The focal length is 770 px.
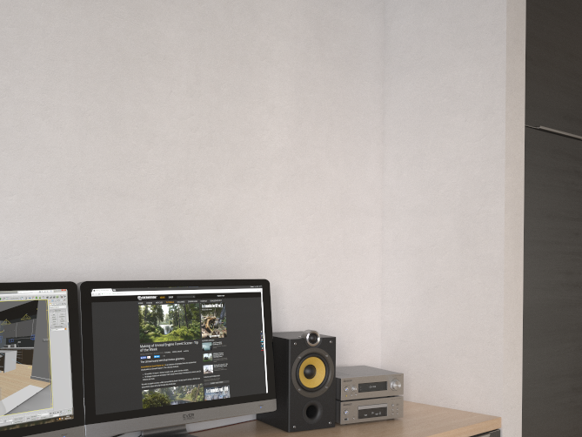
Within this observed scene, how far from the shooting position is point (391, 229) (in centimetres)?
339

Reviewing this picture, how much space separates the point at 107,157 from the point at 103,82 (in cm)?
24

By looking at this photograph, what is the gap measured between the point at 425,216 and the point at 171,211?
1.17 m

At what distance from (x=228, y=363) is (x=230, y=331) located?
11 centimetres

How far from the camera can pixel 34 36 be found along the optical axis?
2300 millimetres

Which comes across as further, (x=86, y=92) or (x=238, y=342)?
(x=238, y=342)

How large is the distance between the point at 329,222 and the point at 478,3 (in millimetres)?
1056

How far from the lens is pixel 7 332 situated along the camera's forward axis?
2067mm

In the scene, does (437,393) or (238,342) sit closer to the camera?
(238,342)

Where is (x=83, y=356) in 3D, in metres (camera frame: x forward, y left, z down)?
(2.24, 0.61, 0.41)

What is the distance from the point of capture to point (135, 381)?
2.34 meters

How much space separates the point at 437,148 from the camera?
3247 mm

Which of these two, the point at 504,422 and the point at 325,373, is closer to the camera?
the point at 325,373

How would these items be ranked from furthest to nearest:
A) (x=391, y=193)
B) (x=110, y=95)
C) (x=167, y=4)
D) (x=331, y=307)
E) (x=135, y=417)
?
(x=391, y=193), (x=331, y=307), (x=167, y=4), (x=110, y=95), (x=135, y=417)

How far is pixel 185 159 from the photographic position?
8.78 ft

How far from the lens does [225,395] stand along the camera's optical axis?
254cm

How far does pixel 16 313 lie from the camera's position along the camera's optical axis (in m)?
2.10

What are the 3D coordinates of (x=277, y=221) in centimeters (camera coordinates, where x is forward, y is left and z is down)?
(298, 5, 1)

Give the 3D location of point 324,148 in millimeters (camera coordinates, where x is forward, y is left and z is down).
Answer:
(3177, -135, -285)

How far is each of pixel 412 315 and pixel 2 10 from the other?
199 cm

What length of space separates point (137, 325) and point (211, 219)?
1.76ft

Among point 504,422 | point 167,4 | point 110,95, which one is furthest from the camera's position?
point 504,422

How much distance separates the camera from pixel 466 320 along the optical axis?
3105 millimetres
